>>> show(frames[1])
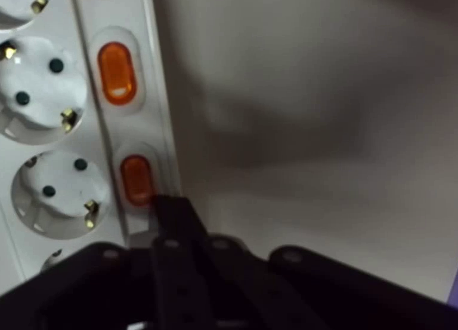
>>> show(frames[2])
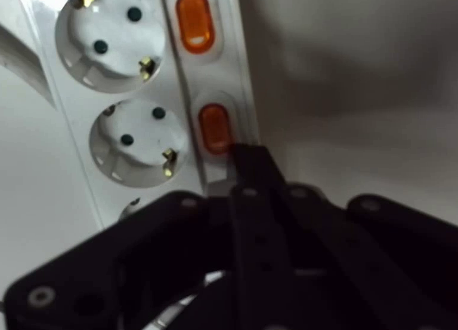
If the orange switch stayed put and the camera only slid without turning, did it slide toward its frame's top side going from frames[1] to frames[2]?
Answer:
No.
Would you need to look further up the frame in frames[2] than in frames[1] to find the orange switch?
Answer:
Yes.
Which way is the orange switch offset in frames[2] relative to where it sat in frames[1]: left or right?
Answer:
Right.
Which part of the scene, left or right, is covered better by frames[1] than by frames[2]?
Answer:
Right.
